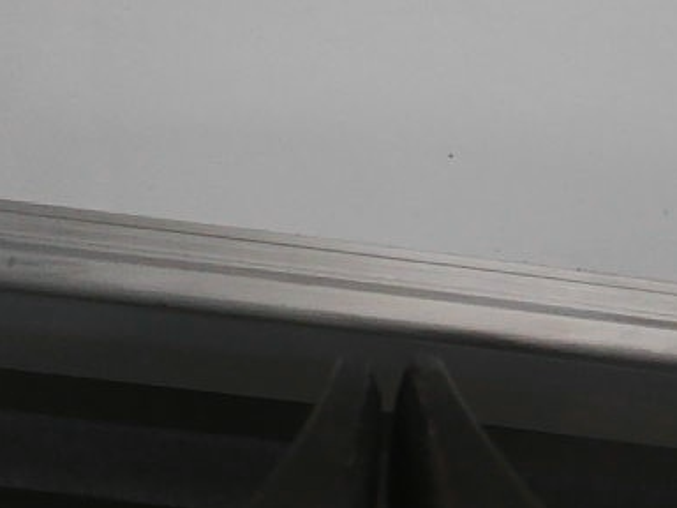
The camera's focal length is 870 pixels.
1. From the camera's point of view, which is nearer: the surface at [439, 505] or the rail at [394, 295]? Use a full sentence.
When the surface at [439, 505] and the rail at [394, 295] are compared by distance to the camera, the closer is the surface at [439, 505].
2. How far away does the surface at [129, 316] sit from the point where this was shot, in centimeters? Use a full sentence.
The estimated depth of the surface at [129, 316] from the camera is 19.1 cm.
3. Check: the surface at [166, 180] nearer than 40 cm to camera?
Yes.
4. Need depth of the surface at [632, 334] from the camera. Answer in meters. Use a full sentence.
Along the camera's viewing axis, the surface at [632, 334] is 0.198 m out.
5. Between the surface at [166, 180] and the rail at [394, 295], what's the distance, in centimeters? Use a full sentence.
The distance separating the surface at [166, 180] and the rail at [394, 295] is roughly 6.1 cm.
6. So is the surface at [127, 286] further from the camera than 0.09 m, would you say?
Yes.
